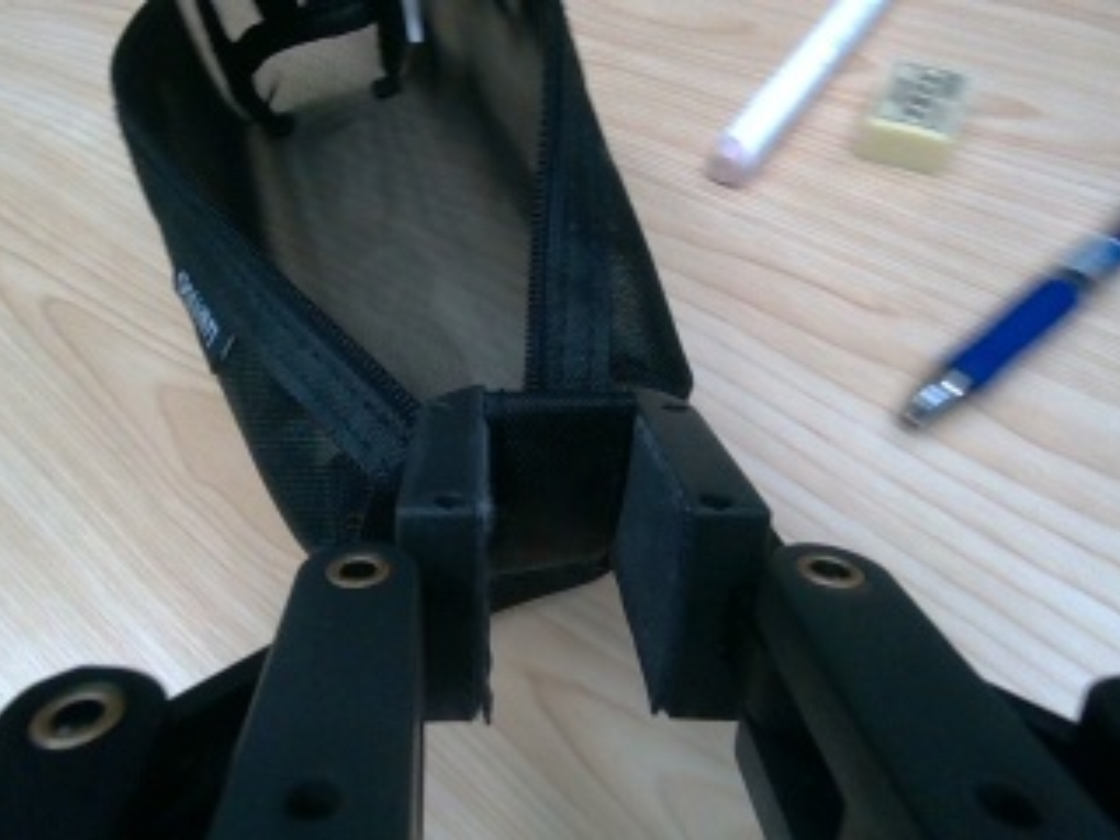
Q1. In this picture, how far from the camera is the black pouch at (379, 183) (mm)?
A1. 238

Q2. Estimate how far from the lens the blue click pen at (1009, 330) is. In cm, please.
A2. 17.6

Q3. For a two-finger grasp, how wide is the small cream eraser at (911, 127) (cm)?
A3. 2.2

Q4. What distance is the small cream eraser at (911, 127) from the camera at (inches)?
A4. 8.3

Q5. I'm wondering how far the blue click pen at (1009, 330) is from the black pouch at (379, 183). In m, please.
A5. 0.175

